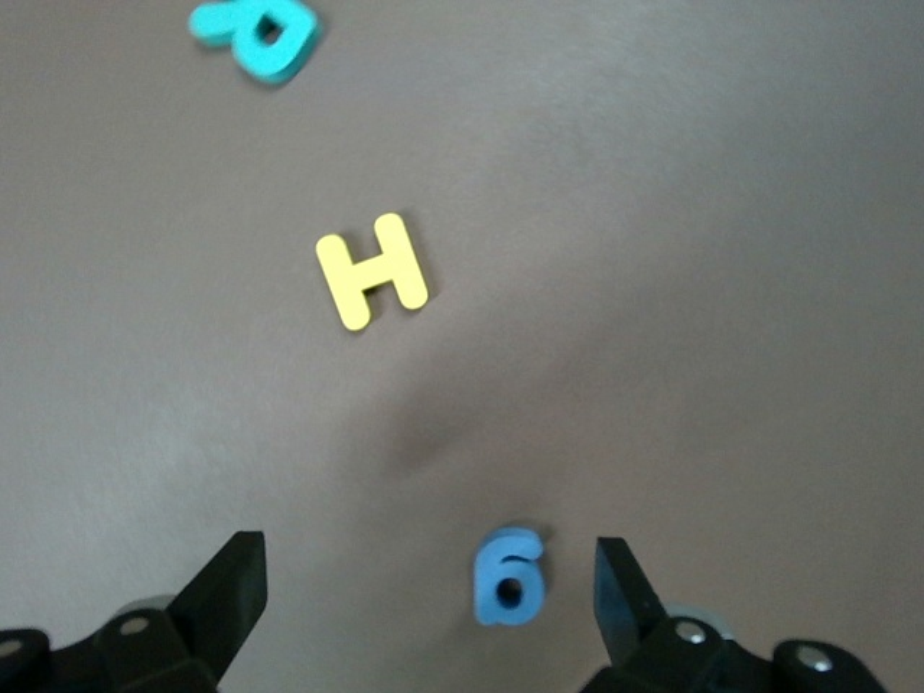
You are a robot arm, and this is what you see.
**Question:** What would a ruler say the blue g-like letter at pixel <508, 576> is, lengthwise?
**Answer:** 1.3 inches

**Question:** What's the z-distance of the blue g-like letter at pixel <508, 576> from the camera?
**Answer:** 7.6 inches

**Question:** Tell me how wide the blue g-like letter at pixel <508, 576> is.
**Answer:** 0.9 inches

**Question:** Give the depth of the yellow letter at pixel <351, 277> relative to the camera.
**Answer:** 7.2 inches

